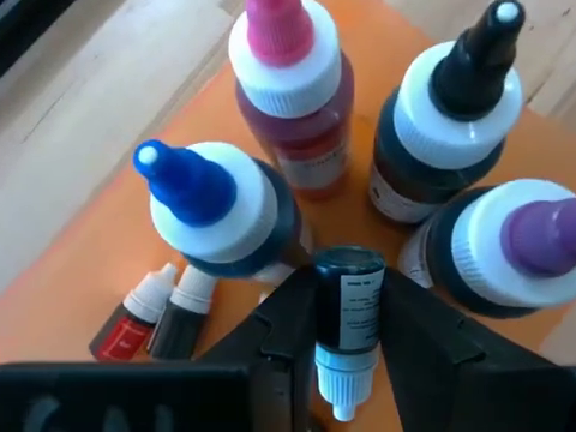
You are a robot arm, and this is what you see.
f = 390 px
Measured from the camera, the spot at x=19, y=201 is 20 cm away.
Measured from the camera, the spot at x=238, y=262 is 9 cm away.
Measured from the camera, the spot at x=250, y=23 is 8 cm away.
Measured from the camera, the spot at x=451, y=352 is 6 cm away.
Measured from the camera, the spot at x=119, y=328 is 17 cm away.
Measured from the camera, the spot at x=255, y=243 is 9 cm away.
